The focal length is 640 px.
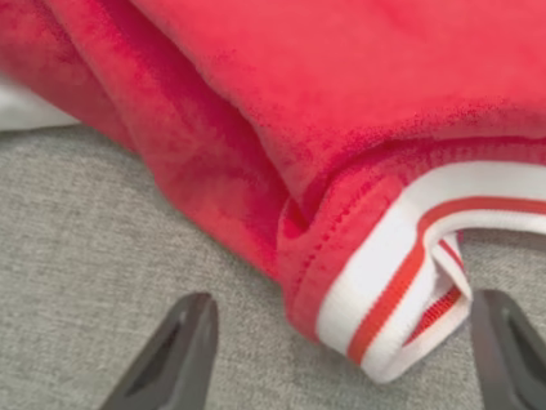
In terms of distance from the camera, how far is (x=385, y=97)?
0.114m

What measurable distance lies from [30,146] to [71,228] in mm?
29

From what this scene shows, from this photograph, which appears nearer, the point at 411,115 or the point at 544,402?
the point at 544,402

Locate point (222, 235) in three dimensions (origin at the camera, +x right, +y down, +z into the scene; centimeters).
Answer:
(-1.1, 0.7, 14.8)

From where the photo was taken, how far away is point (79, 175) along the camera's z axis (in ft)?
0.553

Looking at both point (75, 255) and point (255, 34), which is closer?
point (255, 34)

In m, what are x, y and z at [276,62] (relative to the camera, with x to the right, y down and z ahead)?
(0.001, -0.025, 0.117)

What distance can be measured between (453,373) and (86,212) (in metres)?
0.097

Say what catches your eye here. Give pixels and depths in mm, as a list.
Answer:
- striped cuff (448,222): 131 mm

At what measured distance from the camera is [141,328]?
14.7 cm

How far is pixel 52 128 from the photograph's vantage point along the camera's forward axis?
177 millimetres

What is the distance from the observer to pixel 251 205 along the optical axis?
0.141 meters

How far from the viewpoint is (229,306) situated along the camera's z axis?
14.8 centimetres

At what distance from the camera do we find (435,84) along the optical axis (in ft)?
0.382

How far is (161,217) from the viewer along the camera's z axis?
16.1 cm

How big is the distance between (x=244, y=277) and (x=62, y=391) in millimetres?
48

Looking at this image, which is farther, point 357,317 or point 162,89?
point 162,89

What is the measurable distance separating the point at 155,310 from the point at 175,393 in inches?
2.60
